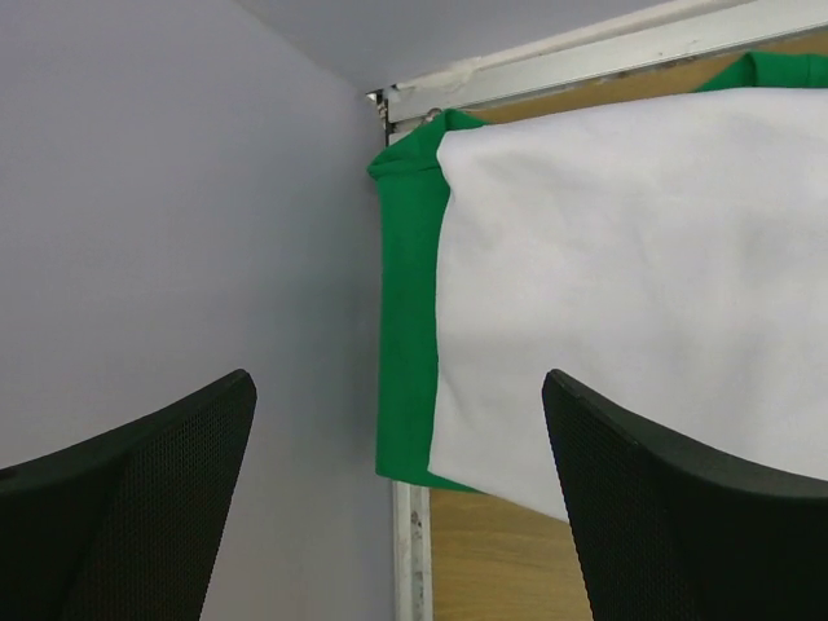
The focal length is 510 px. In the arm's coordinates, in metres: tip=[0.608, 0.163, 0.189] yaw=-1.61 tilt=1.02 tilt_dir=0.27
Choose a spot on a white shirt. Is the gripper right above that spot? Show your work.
White shirt: at (621, 285)
Where the gripper would land: (511, 368)
Gap right in the image ≈ 0.054 m
Gap up in the image ≈ 0.039 m
Image right, in the arm's axes = (cos(yaw), sin(yaw)) = (cos(-1.61), sin(-1.61)) = (-0.039, -0.999)
Image up, in the arm's axes = (-sin(yaw), cos(yaw)) = (0.999, -0.039)
Move = gap right × image right + gap up × image up = 0.054 × (-0.039, -0.999) + 0.039 × (0.999, -0.039) = (0.037, -0.055) m
Target = tip + move = (0.608, 0.163) + (0.037, -0.055) = (0.645, 0.108) m
Distance to move = √(0.037² + (-0.055)²) = 0.066 m
Lined up (within 0.02 m)? 0.066 ≥ 0.02, so no
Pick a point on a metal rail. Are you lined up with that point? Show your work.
Metal rail: at (412, 556)
Where the gripper would land: (511, 368)
Gap right in the image ≈ -0.084 m
Gap up in the image ≈ -0.124 m
Image right, in the arm's axes = (cos(yaw), sin(yaw)) = (cos(-1.61), sin(-1.61)) = (-0.039, -0.999)
Image up, in the arm's axes = (-sin(yaw), cos(yaw)) = (0.999, -0.039)
Move = gap right × image right + gap up × image up = -0.084 × (-0.039, -0.999) + (-0.124) × (0.999, -0.039) = (-0.121, 0.089) m
Target = tip + move = (0.608, 0.163) + (-0.121, 0.089) = (0.487, 0.252) m
Distance to move = √((-0.121)² + 0.089²) = 0.150 m
Lined up (within 0.02 m)? 0.150 ≥ 0.02, so no
